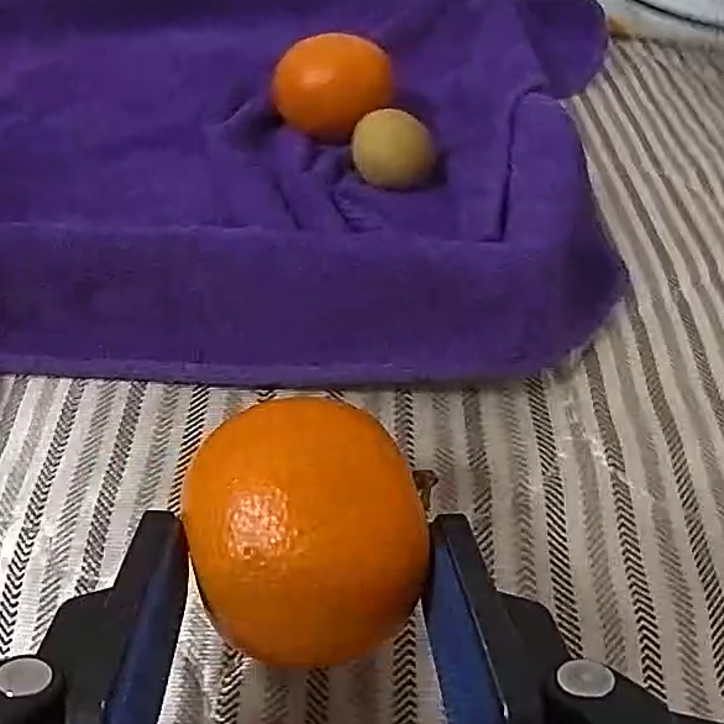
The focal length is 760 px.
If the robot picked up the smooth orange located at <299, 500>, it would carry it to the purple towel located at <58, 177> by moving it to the left in the frame.
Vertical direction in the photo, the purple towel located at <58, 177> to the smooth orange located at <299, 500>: down.
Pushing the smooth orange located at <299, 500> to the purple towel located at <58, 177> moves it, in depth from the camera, farther
